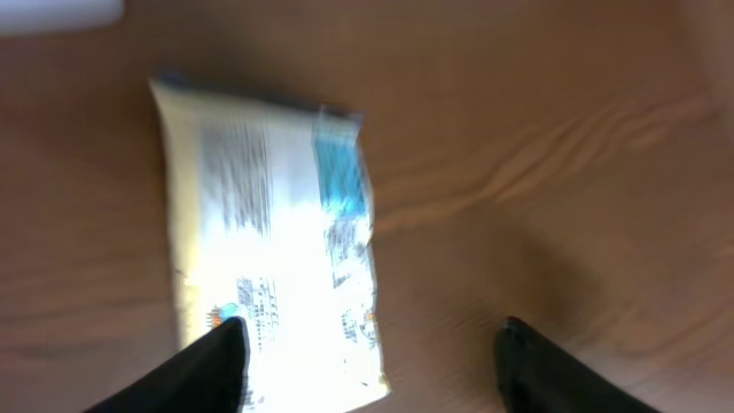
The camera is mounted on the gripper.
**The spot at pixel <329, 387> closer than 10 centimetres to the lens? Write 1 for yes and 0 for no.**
0

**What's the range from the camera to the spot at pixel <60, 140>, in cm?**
The camera is 21.6 centimetres from the spot at pixel <60, 140>.

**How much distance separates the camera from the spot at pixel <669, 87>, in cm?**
Its depth is about 51.9 centimetres.

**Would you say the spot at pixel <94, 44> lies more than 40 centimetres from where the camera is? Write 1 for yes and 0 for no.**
0

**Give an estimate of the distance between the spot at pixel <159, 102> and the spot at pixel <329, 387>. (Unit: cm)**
18.5 centimetres or so.

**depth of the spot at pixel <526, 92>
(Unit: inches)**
Maybe 15.5 inches.

